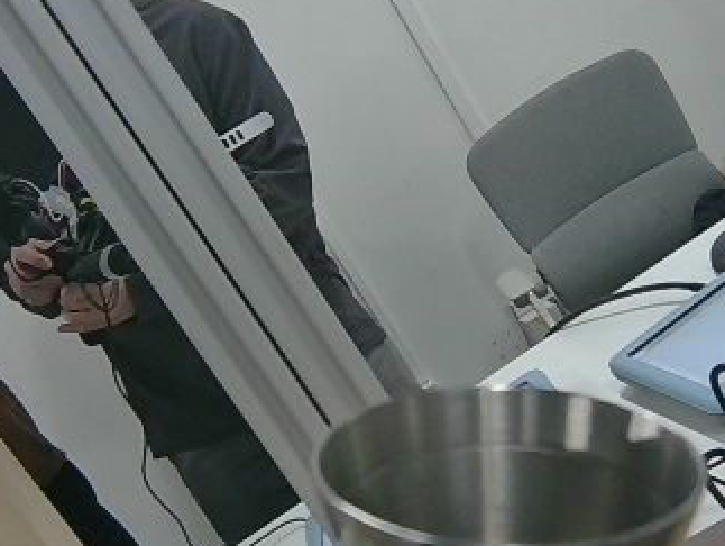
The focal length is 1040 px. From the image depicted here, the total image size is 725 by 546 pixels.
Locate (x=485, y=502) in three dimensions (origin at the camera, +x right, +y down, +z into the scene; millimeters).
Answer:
(17, 32, 143)

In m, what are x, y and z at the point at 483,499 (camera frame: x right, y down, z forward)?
(0.017, 0.031, 0.143)

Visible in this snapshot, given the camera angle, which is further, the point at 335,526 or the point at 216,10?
the point at 216,10

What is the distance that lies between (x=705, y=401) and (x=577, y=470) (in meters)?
0.753

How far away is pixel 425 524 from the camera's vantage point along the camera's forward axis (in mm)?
140

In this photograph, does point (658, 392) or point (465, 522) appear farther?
point (658, 392)

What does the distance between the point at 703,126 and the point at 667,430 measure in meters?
2.621

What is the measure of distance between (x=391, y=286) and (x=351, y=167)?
29.8cm

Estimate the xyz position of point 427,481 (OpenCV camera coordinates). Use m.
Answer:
(0.009, 0.028, 0.142)

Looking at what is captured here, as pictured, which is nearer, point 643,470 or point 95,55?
point 643,470

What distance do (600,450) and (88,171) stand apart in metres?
0.367

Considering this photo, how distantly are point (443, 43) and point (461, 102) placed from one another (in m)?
0.141

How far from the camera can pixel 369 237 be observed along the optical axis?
246.3 centimetres

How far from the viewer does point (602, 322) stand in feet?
3.907

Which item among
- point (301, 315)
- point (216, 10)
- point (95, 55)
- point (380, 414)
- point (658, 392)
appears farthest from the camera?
point (216, 10)

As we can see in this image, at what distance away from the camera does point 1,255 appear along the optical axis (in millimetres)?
1076

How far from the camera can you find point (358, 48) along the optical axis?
2.408 metres

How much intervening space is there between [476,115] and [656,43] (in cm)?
49.8

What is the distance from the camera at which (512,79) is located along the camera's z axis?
2.484 meters

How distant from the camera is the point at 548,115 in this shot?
6.823ft

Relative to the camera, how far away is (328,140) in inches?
95.33

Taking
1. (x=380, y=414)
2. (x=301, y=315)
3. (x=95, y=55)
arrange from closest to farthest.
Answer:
1. (x=380, y=414)
2. (x=95, y=55)
3. (x=301, y=315)

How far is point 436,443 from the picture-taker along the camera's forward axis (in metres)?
0.145
